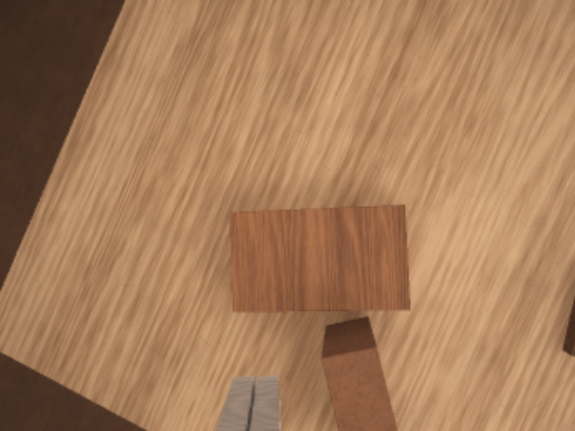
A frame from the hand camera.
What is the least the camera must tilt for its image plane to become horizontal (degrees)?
7°
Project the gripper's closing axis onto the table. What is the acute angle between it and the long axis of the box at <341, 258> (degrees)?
1°
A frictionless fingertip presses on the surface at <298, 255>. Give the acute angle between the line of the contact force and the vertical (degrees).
0°
